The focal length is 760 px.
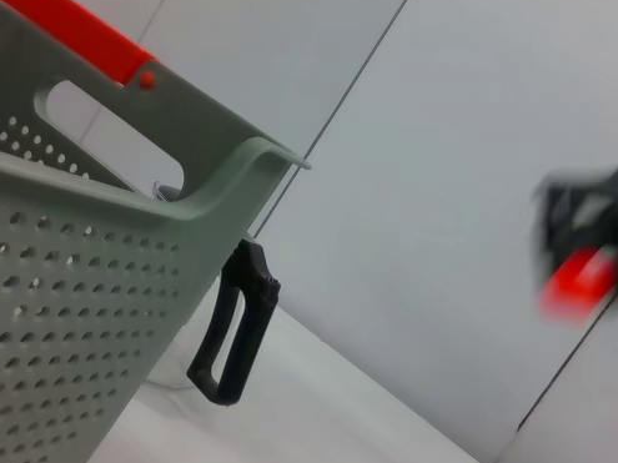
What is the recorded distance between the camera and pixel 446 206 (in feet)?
2.89

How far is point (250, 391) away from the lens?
0.62 m

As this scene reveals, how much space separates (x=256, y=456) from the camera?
516mm

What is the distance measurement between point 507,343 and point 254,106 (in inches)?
15.18

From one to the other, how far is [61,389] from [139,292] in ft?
0.15

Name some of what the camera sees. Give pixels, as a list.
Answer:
- black handle (234, 338)

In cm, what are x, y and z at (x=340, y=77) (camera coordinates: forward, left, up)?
(87.7, -3.6, 17.6)

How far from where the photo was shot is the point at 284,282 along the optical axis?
3.125 ft

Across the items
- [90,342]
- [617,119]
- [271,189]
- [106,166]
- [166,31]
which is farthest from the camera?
[617,119]

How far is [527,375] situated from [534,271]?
0.12 metres

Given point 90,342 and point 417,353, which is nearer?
point 90,342

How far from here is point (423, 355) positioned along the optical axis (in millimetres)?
887

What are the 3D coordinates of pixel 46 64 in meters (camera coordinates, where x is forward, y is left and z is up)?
(0.425, 0.144, 0.092)

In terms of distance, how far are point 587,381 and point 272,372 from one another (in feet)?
1.17

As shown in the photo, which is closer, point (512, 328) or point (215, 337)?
point (215, 337)

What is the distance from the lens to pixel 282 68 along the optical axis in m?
0.77

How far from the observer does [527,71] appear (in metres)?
0.85

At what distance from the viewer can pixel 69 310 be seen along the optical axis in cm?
25.8
